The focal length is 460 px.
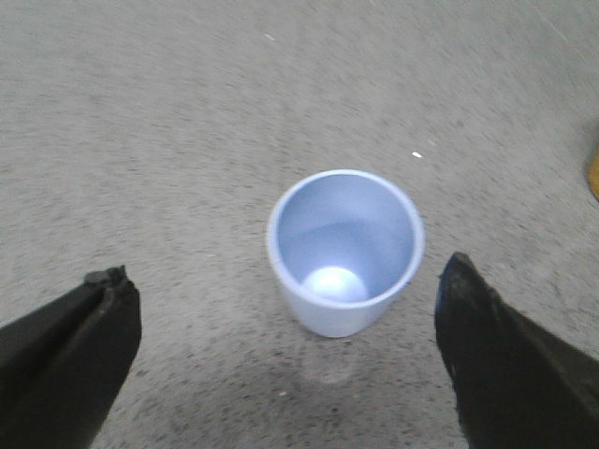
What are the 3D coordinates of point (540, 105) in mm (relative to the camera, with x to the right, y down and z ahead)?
(215, -88, 415)

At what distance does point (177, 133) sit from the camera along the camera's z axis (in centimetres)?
40.5

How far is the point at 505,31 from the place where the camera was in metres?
0.467

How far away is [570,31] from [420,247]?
1.241 ft

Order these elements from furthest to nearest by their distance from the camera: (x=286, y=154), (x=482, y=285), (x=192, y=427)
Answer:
1. (x=286, y=154)
2. (x=192, y=427)
3. (x=482, y=285)

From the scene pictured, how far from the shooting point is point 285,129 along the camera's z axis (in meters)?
0.406

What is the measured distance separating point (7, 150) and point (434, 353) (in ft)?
1.255

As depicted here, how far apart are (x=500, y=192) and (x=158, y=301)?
0.901ft

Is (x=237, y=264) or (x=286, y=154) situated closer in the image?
(x=237, y=264)

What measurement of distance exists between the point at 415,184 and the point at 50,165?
1.000 feet

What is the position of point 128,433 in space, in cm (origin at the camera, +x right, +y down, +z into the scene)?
(-10.6, 14.2, 28.5)

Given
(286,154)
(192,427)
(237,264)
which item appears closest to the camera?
(192,427)

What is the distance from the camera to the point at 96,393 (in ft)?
0.282

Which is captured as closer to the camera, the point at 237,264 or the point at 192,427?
the point at 192,427

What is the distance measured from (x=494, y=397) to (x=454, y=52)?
42.8cm

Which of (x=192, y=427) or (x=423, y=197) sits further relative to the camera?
(x=423, y=197)

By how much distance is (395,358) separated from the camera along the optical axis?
0.999ft

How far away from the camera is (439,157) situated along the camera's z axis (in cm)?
38.7

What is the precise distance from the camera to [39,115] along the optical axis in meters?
0.418

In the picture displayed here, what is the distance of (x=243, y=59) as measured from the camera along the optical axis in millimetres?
451

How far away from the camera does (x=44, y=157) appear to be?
0.394 meters

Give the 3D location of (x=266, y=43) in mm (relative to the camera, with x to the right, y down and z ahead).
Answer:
(-34, -161, 463)

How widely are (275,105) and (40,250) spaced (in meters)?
0.225
